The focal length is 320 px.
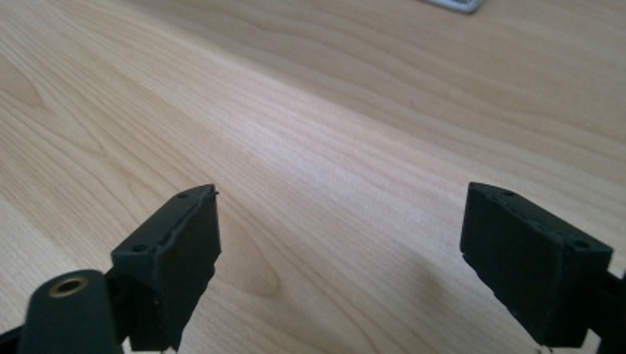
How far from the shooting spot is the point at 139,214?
149mm

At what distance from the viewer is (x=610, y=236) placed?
0.135 m

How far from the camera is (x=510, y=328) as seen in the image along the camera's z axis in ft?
0.395

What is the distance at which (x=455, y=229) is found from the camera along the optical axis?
0.456ft
